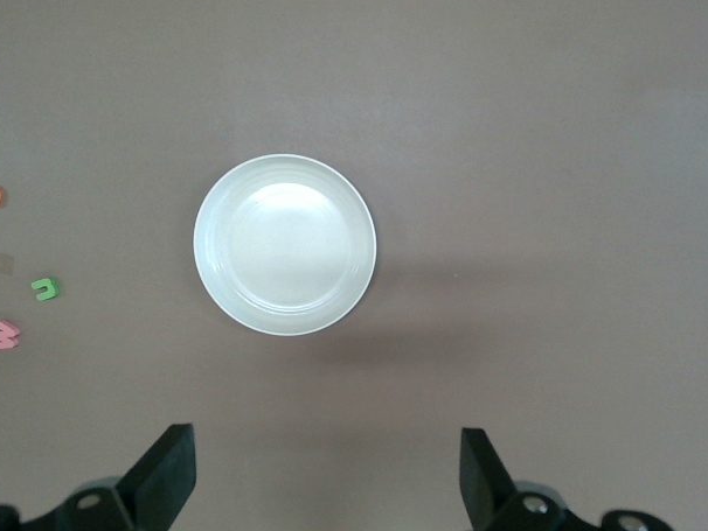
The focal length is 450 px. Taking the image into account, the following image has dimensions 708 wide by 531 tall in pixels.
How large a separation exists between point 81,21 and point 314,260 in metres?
0.354

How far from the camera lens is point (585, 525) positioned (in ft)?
0.338

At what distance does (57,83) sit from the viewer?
0.494 meters

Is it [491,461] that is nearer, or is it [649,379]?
[491,461]

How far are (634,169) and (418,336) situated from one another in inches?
11.92

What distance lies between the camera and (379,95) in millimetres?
487

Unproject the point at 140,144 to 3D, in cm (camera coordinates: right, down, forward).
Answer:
(-23.5, -13.4, 50.2)

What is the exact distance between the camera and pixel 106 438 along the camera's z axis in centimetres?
55.4

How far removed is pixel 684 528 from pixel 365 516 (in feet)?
1.299

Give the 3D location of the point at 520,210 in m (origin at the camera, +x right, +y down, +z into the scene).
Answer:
(0.186, -0.061, 0.501)

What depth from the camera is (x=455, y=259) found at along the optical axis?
510 mm

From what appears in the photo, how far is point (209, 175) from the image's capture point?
0.505 m

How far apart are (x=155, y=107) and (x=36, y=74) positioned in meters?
0.132

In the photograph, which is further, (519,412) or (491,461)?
(519,412)

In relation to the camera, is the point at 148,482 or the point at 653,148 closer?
the point at 148,482

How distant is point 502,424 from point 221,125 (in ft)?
1.555

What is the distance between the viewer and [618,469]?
1.765 ft

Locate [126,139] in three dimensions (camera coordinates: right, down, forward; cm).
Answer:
(-25.0, -13.9, 50.2)

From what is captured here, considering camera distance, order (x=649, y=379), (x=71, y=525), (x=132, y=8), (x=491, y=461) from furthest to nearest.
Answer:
1. (x=649, y=379)
2. (x=132, y=8)
3. (x=491, y=461)
4. (x=71, y=525)

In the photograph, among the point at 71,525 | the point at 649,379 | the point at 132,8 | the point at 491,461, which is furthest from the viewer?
the point at 649,379

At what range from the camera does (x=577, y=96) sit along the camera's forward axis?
482 millimetres

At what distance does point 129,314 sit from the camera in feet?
1.744

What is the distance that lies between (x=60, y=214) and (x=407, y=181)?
394mm
